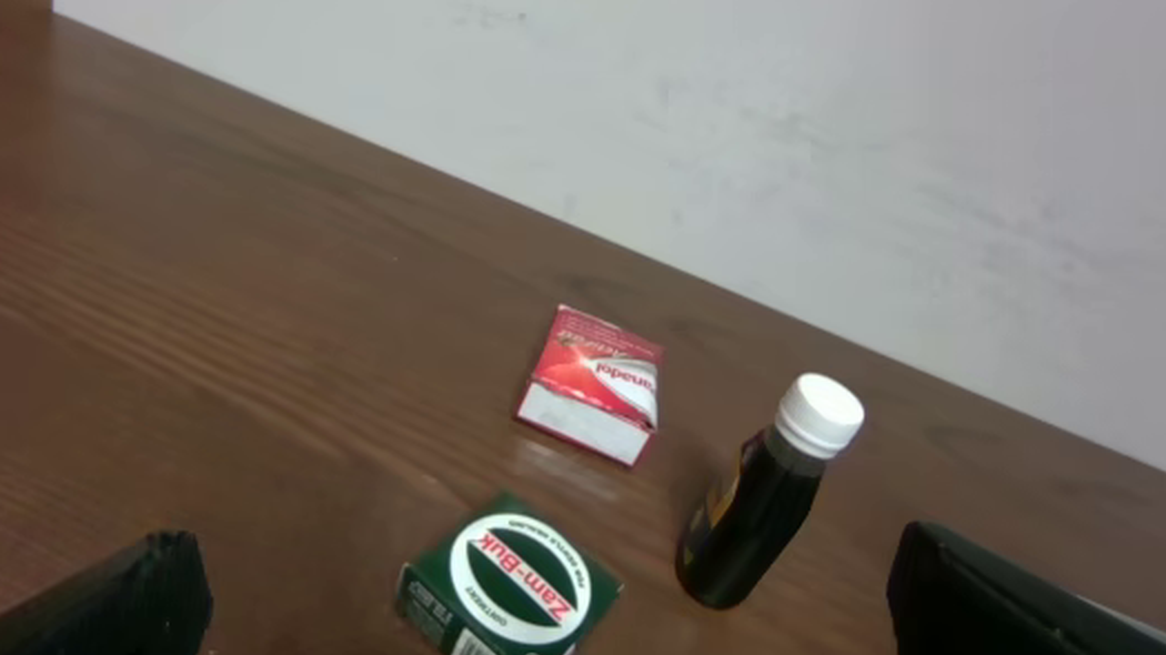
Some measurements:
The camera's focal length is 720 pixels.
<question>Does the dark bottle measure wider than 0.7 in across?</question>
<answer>Yes</answer>
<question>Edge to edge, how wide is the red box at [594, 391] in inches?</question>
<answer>2.6</answer>
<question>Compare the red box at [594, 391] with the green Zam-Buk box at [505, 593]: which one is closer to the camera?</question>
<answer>green Zam-Buk box</answer>
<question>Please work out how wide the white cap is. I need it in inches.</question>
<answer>1.1</answer>
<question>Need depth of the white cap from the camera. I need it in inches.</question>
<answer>10.9</answer>
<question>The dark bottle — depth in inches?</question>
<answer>11.8</answer>
